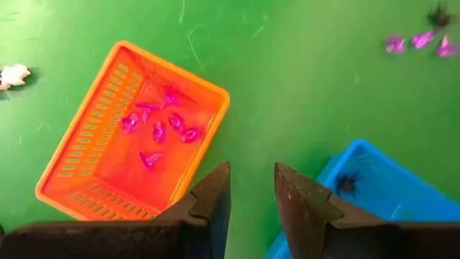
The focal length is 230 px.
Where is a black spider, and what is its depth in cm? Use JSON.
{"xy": [348, 183], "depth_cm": 24.3}
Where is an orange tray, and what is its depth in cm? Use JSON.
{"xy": [80, 152], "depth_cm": 21.4}
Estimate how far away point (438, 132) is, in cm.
25.3
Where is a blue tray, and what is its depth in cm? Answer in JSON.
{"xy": [402, 188], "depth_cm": 21.1}
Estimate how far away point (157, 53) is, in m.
0.259
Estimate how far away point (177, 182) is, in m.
0.246
